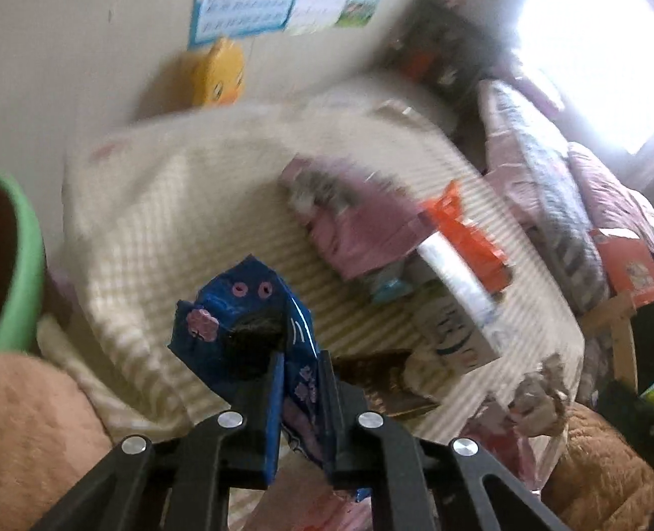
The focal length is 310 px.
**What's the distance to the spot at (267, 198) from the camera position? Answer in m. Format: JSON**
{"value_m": 0.263}

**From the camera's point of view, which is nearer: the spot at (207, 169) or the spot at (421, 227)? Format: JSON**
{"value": "spot at (421, 227)"}

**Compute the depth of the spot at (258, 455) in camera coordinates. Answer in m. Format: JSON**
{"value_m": 0.058}

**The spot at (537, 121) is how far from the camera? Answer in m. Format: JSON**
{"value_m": 1.110}

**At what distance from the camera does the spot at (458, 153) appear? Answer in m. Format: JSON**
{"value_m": 0.470}

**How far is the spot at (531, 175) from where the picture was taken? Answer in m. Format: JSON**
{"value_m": 0.527}

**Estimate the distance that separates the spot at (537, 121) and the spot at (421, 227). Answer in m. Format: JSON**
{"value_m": 1.486}

